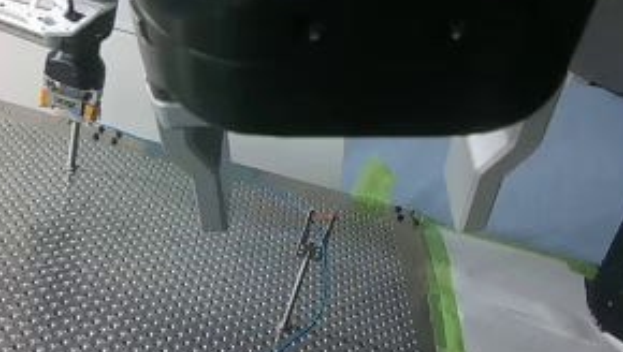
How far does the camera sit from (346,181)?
1330 millimetres

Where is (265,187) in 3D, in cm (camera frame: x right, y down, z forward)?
(-7.7, 2.0, 107.7)

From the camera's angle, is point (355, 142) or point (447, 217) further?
point (355, 142)

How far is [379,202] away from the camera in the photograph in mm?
1150

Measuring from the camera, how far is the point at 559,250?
49.72 inches

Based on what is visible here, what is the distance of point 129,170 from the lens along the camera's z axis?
1001 mm

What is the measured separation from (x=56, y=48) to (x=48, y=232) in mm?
229

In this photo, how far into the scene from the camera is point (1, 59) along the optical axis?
1.509 metres

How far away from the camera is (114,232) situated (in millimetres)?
850

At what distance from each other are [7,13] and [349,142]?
818mm

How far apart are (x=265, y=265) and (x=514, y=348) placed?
360mm

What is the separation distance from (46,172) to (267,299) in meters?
0.379

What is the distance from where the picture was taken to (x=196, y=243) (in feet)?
2.888

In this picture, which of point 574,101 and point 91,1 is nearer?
point 91,1

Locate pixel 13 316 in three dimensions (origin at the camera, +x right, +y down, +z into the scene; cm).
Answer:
(-31.0, 14.7, 67.0)

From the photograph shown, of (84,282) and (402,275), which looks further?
(402,275)

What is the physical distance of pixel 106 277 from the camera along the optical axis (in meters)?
0.768

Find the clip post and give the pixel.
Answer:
(299, 282)
